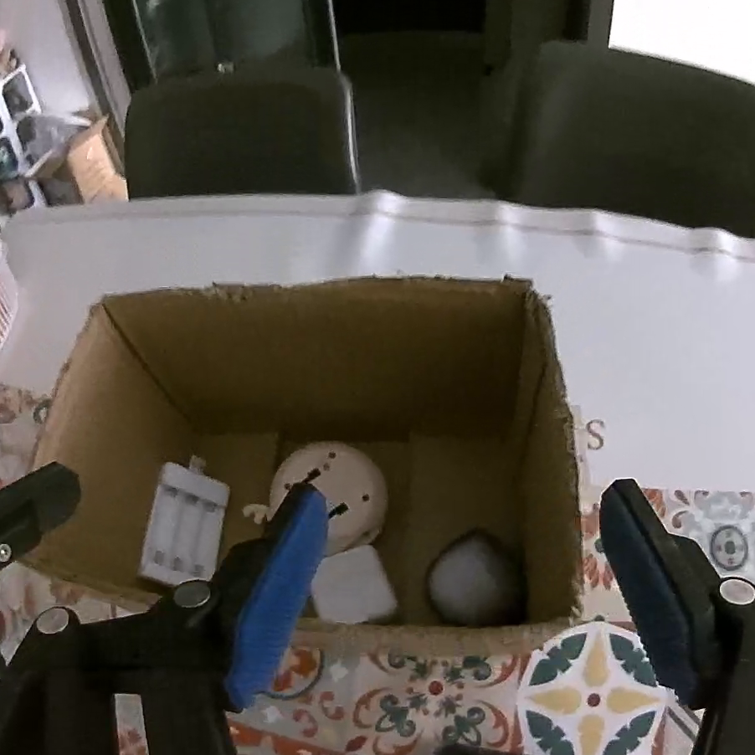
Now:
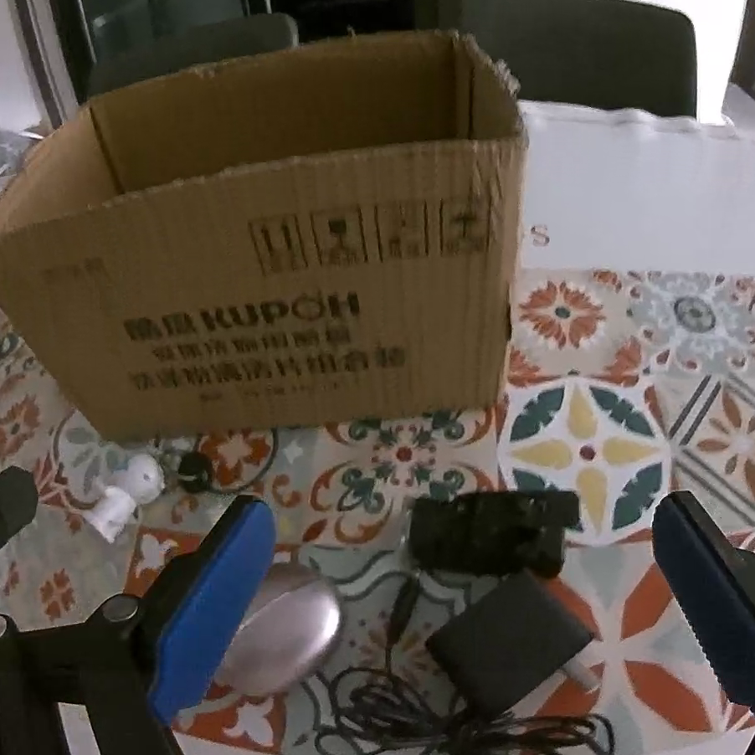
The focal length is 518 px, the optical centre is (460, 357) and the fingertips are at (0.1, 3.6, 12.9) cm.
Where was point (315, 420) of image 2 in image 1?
[358, 645]
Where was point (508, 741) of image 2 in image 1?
out of view
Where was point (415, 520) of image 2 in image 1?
[440, 753]
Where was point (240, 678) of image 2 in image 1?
out of view
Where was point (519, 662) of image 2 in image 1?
out of view
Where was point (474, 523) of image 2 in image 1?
out of view
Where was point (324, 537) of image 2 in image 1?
[363, 751]
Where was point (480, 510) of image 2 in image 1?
out of view
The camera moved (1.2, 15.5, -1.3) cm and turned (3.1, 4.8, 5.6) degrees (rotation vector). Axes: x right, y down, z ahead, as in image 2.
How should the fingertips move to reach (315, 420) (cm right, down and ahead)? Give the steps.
Match in image 1: (358, 645)
Lens distortion: too large to triangulate
Estimated depth ≈ 25.4 cm
Right of the camera ≈ -7.4 cm
Down from the camera ≈ 3.2 cm
From the fingertips = (right, down, depth) − fingertips = (-7.4, 3.2, 25.4) − (0.1, 3.6, 12.9) = (-7.5, -0.4, 12.5) cm
Between the fingers? no
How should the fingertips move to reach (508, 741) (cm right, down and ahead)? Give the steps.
Match in image 1: out of view, so can't triangulate
Estimated depth ≈ 14.9 cm
Right of the camera ≈ 1.7 cm
Down from the camera ≈ 13.9 cm
From the fingertips = (right, down, depth) − fingertips = (1.7, 13.9, 14.9) − (0.1, 3.6, 12.9) = (1.6, 10.3, 2.0) cm
Between the fingers? no
